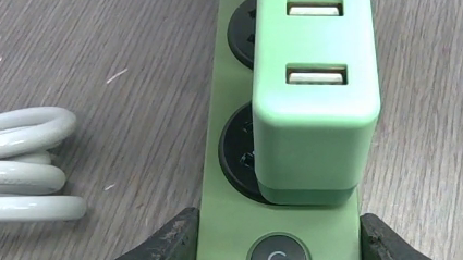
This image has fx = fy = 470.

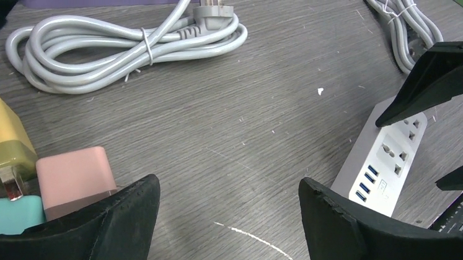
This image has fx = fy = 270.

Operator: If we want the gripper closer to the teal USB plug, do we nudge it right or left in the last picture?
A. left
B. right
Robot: A.
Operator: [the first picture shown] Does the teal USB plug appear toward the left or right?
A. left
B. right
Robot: B.
